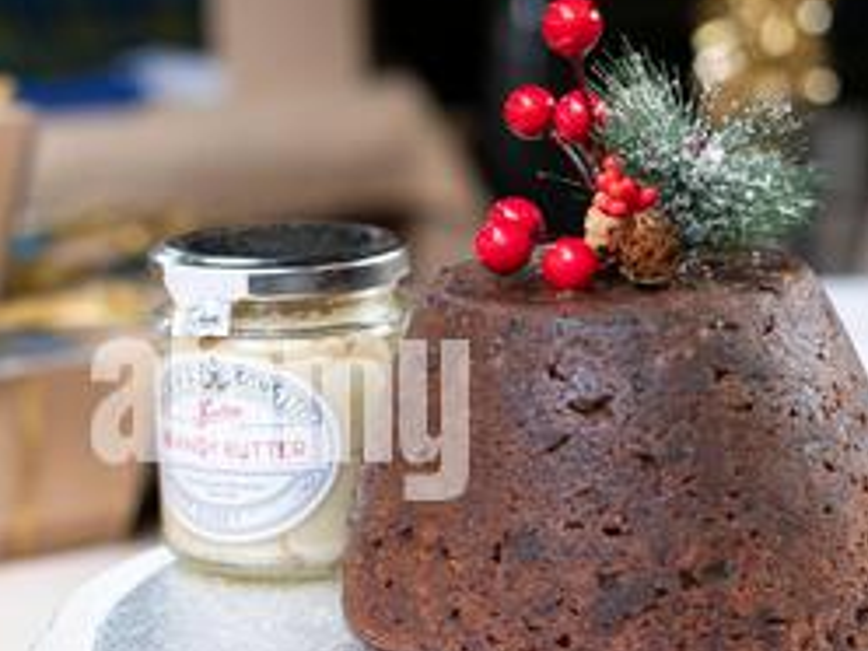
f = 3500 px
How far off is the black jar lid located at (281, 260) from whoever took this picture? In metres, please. approx. 0.937 m
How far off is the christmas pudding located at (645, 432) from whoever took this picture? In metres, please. approx. 0.842 m
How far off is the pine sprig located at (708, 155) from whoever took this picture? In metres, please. approx. 0.879 m
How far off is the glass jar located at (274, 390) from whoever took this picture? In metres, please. approx. 0.914 m
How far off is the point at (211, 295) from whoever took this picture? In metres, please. approx. 0.931 m
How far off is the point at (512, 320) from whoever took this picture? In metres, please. approx. 0.856 m
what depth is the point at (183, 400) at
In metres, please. approx. 0.929 m
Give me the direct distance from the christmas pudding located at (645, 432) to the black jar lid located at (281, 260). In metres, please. approx. 0.138 m
